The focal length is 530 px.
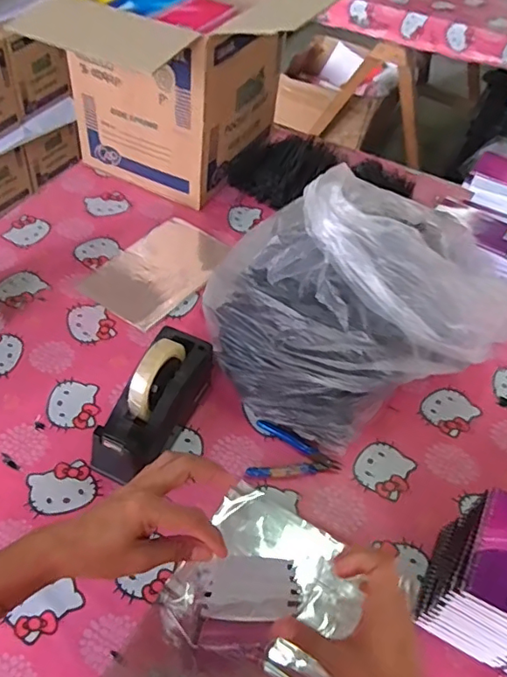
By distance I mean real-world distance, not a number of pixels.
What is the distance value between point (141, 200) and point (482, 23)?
1.552m

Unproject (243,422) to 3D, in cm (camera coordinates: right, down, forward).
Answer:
(-1.5, 12.1, 74.5)

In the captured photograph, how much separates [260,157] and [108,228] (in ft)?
1.129

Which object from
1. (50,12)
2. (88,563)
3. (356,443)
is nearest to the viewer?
(88,563)

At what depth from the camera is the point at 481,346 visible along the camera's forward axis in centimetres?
71.9

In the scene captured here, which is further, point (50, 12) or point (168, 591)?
point (50, 12)

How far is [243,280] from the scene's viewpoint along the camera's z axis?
68.7 cm

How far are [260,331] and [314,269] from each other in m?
0.102

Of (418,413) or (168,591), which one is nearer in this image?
(168,591)

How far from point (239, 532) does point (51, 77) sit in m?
2.298

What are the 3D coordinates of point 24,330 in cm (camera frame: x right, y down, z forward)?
(-36.2, -1.2, 81.4)

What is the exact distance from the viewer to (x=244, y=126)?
110.7 cm

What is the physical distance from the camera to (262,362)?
0.698 meters

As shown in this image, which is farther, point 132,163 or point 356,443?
point 132,163

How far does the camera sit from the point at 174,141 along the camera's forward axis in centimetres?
101.2

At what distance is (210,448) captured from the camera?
70.5cm

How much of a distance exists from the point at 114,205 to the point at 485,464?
79.7 cm

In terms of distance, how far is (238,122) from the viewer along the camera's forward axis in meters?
1.074

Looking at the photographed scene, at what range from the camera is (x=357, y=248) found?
2.056 feet

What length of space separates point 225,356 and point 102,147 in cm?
60.7

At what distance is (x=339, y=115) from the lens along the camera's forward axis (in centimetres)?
240.9

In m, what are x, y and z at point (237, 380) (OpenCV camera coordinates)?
(-0.023, 0.060, 0.724)

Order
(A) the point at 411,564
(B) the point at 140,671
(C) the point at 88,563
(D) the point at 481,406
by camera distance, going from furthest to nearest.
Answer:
(D) the point at 481,406, (A) the point at 411,564, (B) the point at 140,671, (C) the point at 88,563
